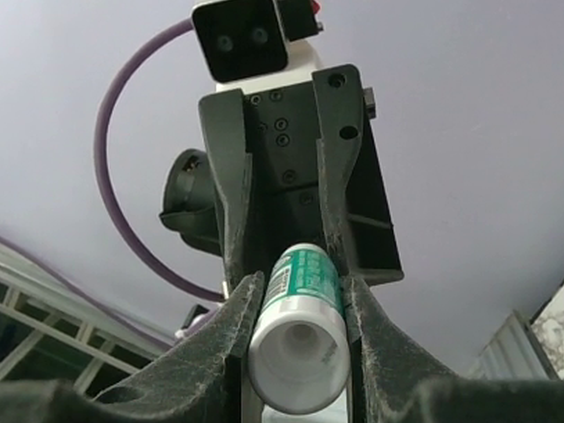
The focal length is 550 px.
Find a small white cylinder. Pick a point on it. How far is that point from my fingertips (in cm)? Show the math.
Where the fingertips would meet: at (312, 288), depth ~ 14.9 cm
Small white cylinder: at (300, 365), depth ~ 10.6 cm
Ahead = object depth - fingertip depth = 10.6 - 14.9 = -4.3 cm
Right of the fingertips ~ -0.1 cm
Down from the fingertips ~ 0.9 cm
Distance = sqrt(ahead**2 + right**2 + down**2) = sqrt((-4.3)**2 + (-0.1)**2 + 0.9**2) = 4.4 cm
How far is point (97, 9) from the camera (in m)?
0.688
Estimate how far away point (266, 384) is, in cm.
10.6
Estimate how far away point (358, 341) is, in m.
0.105
